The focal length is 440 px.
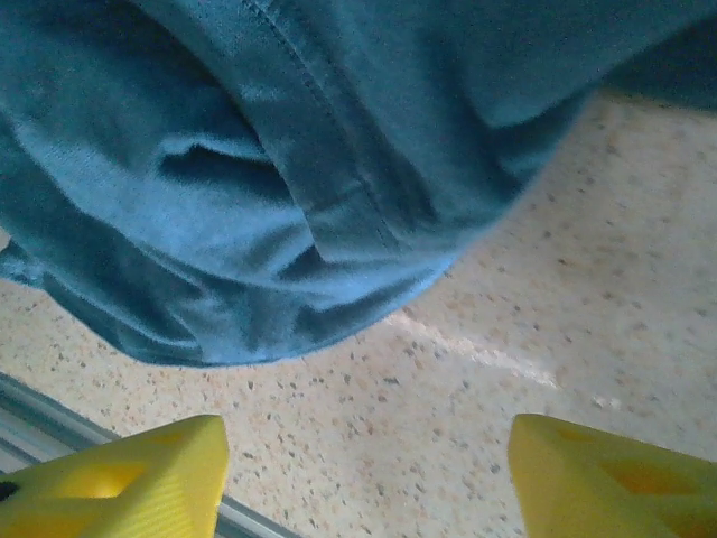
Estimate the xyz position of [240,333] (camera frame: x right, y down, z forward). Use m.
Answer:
(-0.046, 0.023, 0.169)

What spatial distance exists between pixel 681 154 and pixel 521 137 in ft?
0.17

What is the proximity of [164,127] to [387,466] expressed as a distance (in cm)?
14.4

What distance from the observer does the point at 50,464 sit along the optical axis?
70 millimetres

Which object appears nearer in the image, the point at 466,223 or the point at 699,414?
the point at 466,223

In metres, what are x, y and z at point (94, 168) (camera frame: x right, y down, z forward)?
(-0.062, -0.024, 0.101)

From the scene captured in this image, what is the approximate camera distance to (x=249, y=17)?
0.10 m

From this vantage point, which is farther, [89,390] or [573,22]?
[89,390]

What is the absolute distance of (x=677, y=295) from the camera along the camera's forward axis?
12.2 cm

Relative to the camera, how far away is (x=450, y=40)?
0.09 meters

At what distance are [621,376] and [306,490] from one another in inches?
5.36

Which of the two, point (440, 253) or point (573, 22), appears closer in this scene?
point (573, 22)

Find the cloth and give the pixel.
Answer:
[281, 167]

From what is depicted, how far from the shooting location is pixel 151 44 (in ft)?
0.33

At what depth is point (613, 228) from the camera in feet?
0.40

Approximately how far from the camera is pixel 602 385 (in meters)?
0.14

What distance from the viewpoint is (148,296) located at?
18.4 centimetres
